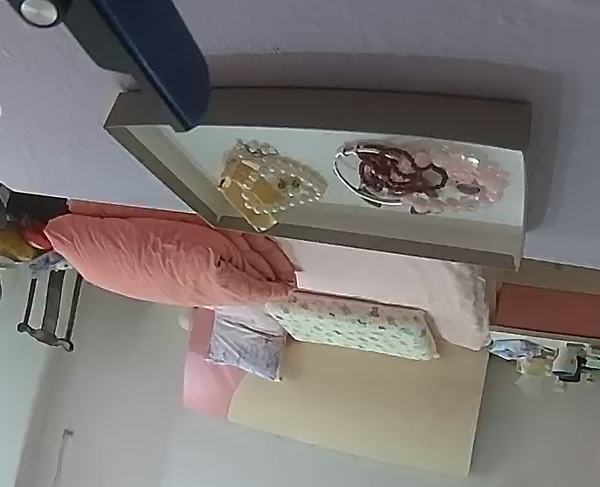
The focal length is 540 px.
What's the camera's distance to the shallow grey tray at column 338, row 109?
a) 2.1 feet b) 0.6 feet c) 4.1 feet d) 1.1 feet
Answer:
d
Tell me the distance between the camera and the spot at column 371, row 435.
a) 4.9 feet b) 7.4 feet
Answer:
b
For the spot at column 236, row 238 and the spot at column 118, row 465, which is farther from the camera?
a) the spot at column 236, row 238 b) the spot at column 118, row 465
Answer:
b
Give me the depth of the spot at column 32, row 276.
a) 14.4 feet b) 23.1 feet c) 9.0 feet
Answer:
c
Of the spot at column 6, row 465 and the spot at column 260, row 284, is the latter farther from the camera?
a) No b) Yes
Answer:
a
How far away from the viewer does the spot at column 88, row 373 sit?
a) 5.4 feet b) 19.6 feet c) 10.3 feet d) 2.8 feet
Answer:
c
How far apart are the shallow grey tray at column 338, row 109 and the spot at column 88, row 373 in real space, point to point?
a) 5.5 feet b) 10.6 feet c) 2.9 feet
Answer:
b
